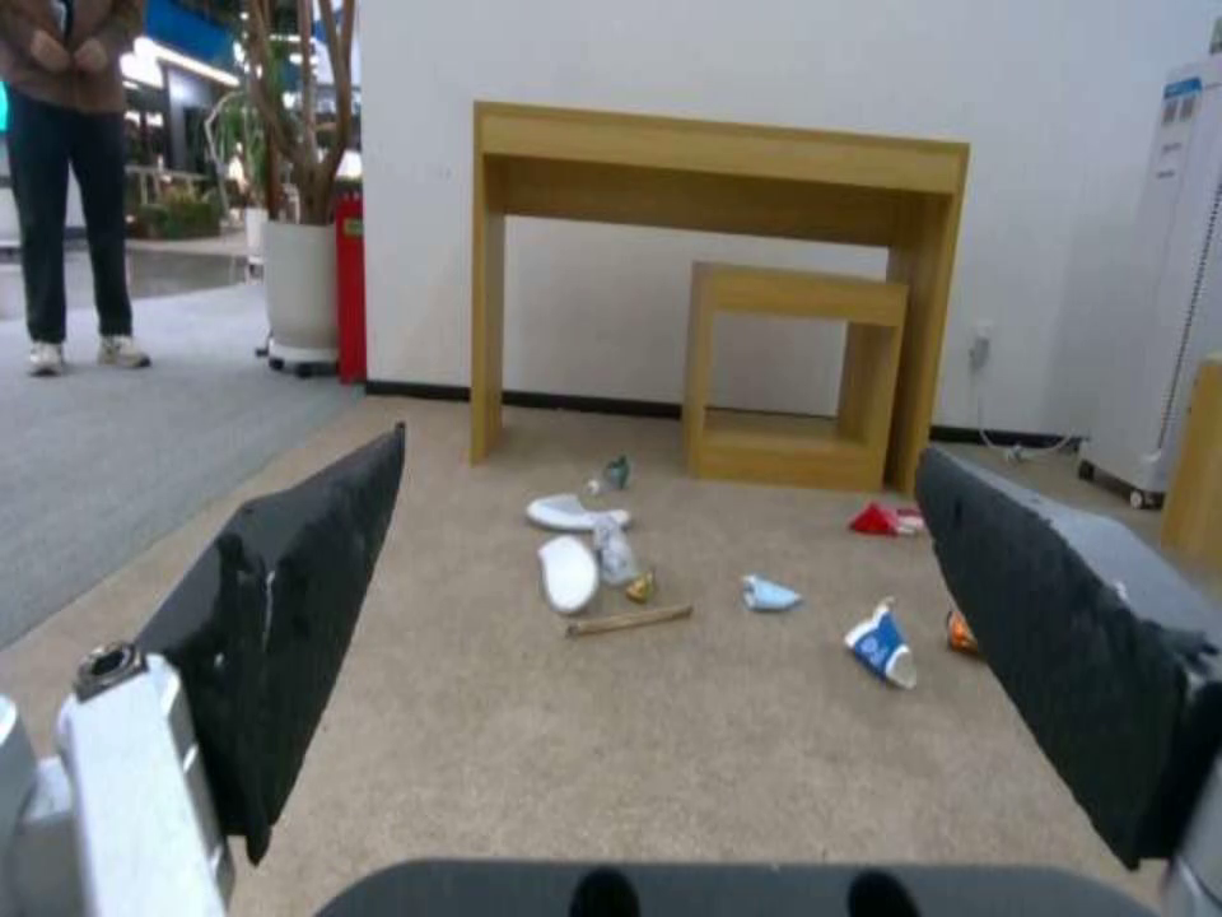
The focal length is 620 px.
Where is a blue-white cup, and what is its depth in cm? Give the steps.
Position in the image: (881, 645)
Edges: (856, 657), (906, 640)
Size in pixels = √((906 − 856)² + (657 − 640)²) = 53 px
Real size ≈ 8.5 cm
Distance = focal length × real size ÷ size in pixels = 620 × 8.5 ÷ 53 = 99.4 cm
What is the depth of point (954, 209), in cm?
166.4
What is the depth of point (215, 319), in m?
3.56
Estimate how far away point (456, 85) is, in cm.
218.5
